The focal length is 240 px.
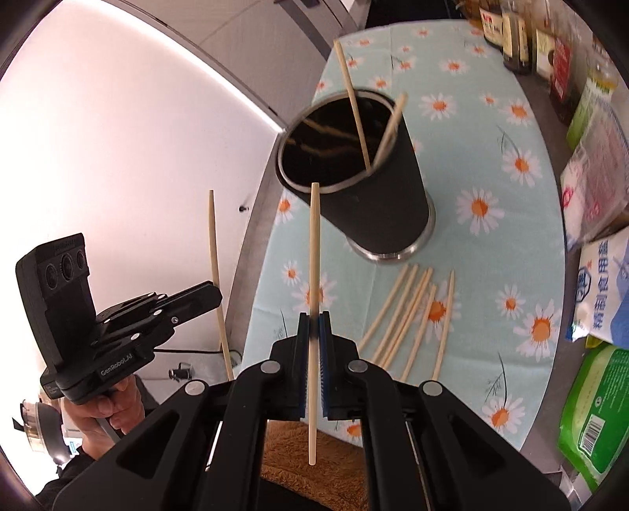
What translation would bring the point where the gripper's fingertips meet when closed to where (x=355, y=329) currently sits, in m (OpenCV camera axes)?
(0.052, 0.047, 0.152)

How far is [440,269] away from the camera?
0.805 ft

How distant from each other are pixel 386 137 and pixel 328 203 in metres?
0.060

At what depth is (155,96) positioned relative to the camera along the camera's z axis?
91.5cm

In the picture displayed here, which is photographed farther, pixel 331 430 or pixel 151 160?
pixel 151 160

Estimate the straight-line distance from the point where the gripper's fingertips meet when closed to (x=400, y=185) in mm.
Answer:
115

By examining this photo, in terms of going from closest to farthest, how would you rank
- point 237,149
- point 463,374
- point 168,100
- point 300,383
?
point 300,383 < point 463,374 < point 168,100 < point 237,149

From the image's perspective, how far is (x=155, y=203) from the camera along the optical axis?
3.672 ft

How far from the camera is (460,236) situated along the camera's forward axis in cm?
23.9

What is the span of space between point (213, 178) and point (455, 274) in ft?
4.990

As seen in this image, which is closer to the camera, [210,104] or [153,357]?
[153,357]

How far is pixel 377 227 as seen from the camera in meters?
0.200

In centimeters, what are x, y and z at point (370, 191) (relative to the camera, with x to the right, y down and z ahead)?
(3.8, -4.5, 15.0)

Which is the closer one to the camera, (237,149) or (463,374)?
(463,374)

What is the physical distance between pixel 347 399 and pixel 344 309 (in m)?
0.230

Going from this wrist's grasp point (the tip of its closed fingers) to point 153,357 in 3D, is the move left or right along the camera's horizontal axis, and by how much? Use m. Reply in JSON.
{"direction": "left", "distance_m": 0.103}

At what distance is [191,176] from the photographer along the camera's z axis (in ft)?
4.181

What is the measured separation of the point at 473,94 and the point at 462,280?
0.303 metres

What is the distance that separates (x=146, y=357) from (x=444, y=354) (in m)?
0.272

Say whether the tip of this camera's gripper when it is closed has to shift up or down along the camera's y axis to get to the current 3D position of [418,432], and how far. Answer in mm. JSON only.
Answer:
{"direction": "down", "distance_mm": 18}

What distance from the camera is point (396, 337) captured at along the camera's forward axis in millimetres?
251

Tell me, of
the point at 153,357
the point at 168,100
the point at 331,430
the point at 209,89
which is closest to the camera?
the point at 153,357

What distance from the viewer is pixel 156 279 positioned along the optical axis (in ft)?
3.929

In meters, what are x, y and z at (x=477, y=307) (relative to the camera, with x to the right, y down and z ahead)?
(0.178, 0.050, 0.213)

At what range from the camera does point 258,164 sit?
169.4cm

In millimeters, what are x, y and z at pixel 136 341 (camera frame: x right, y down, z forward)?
(-107, 49, 113)

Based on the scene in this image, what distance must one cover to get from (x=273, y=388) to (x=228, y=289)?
1685mm
